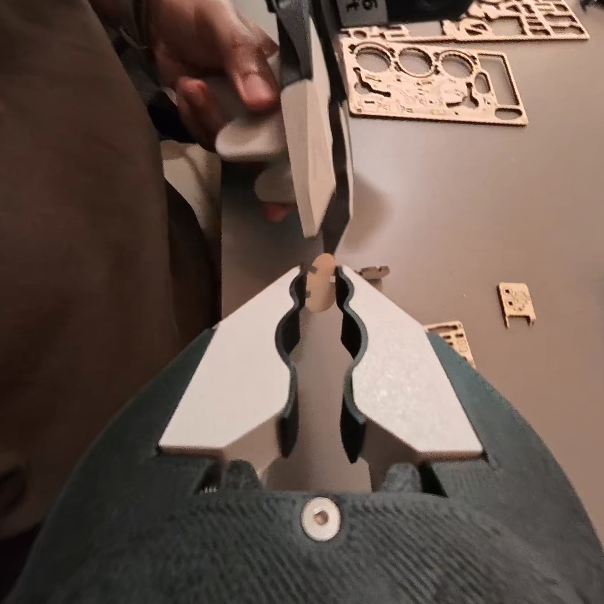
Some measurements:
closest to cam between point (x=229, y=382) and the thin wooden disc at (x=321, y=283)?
point (x=229, y=382)
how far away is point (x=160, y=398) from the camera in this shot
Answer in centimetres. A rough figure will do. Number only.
8
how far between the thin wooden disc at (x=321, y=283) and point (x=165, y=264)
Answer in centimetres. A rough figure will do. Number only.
11
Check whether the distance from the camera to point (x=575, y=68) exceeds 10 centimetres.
yes
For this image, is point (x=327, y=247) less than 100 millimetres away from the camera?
no
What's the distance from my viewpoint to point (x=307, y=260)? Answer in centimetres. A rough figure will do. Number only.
22
